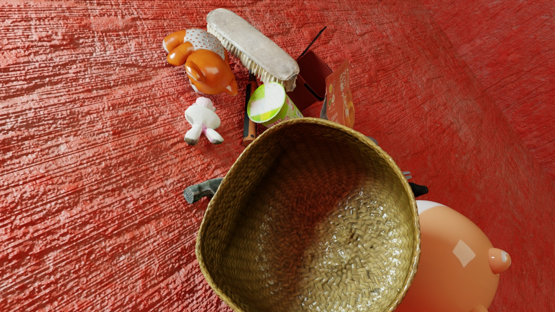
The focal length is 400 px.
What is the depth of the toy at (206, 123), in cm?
80.2
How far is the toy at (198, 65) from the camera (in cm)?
85.4
